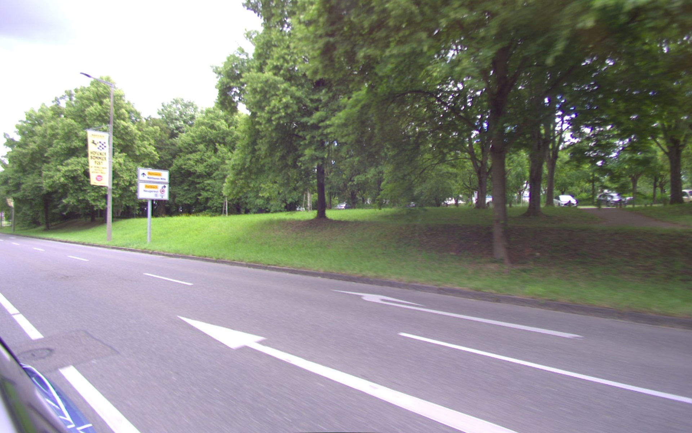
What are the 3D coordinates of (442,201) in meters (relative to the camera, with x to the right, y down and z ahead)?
(10.24, -1.31, 36.11)

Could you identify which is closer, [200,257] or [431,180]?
[200,257]

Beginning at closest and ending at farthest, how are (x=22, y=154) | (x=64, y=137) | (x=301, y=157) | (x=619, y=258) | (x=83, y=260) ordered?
(x=619, y=258) < (x=83, y=260) < (x=301, y=157) < (x=64, y=137) < (x=22, y=154)

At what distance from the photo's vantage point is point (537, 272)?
8.71m

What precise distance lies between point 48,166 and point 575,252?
5043 cm

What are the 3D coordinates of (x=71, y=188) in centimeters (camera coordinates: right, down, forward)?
(-2814, -270, 3763)

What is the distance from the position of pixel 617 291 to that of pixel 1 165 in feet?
261

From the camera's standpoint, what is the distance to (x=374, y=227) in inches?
618

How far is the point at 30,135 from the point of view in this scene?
47.8 metres

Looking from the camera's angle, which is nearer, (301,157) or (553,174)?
(301,157)

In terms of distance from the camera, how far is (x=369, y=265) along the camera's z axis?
9981 millimetres

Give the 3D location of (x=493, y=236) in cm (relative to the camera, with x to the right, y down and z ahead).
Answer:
(504, 68, 1184)

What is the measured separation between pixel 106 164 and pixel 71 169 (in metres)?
16.2

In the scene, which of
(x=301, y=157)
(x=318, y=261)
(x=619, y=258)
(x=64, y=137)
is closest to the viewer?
(x=619, y=258)

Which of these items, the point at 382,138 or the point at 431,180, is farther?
the point at 431,180

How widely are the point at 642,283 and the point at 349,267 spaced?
6405mm

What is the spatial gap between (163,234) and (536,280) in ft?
76.9

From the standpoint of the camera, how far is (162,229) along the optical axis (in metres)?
26.2

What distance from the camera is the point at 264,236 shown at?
18602 mm

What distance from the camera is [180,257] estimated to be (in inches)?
599

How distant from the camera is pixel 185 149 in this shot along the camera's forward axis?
51.9m

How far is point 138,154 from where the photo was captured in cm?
4576

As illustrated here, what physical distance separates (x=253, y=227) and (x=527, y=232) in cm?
1448
